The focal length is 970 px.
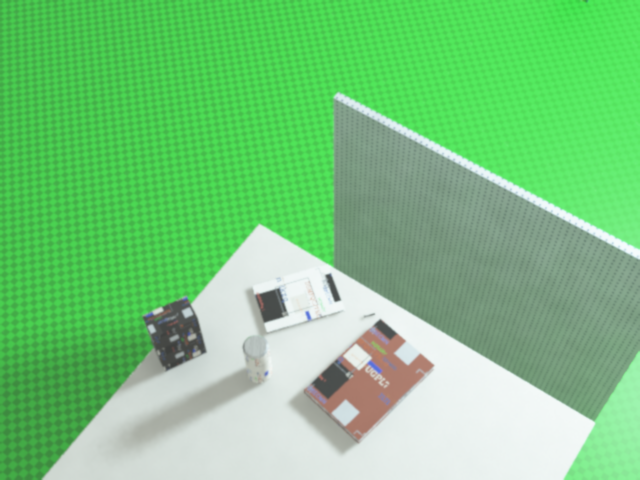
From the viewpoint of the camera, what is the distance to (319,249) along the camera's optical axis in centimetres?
323.8

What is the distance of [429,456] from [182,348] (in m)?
0.557

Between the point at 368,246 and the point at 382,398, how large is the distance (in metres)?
0.803

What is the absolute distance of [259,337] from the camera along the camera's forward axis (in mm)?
1983

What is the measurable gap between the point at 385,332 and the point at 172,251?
51.40 inches

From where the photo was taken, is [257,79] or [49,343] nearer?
[49,343]

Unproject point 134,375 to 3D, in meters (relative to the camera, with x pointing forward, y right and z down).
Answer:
(2.087, -0.397, 0.290)

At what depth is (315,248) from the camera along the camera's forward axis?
10.629 ft

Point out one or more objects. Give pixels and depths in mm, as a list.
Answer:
- can (257, 358): 1963 mm
- book (298, 298): 2169 mm

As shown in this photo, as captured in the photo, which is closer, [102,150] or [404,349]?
[404,349]

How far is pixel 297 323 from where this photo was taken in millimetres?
2142

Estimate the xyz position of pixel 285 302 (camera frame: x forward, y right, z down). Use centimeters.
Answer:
(216.4, -7.7, 13.9)

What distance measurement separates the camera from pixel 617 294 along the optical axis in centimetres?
222.0

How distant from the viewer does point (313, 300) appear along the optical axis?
2166 mm

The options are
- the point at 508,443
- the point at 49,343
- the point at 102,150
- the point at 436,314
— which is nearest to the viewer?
the point at 508,443

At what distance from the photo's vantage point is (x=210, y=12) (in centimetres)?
380.4

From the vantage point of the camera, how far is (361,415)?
2.012 metres

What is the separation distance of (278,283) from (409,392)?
384mm
